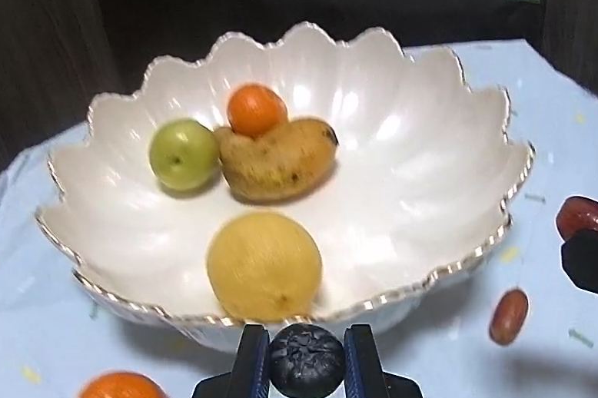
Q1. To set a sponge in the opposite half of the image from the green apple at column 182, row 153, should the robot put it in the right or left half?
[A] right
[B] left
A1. A

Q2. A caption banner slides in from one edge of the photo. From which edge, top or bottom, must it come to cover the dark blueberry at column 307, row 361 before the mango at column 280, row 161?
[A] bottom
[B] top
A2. A

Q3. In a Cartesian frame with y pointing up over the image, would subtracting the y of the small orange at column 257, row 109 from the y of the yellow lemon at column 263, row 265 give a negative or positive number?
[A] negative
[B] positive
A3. A

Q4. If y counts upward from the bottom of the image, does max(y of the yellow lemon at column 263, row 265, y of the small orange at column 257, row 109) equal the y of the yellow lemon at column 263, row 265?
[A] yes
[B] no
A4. B

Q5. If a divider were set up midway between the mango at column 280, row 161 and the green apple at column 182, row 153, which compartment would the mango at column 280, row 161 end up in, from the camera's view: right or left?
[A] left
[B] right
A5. B

